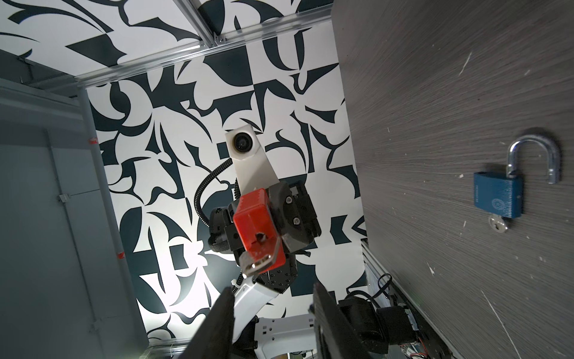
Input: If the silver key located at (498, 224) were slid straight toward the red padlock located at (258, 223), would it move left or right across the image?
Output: Left
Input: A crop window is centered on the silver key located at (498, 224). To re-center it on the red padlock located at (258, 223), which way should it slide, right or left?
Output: Left
